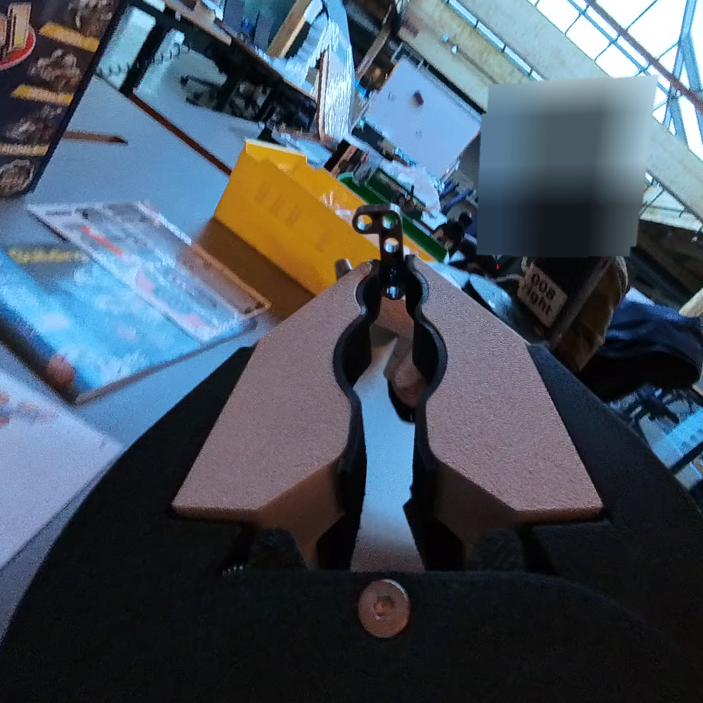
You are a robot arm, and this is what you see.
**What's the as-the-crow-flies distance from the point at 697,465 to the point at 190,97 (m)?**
roughly 6.69 m

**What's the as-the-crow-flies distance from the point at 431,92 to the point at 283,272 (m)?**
roughly 3.66 m

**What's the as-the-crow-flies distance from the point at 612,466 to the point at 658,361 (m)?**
roughly 1.26 m

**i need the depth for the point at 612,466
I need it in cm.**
roughly 7 cm

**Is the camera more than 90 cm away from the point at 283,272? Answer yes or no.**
no

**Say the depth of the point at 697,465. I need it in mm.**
roughly 4718 mm

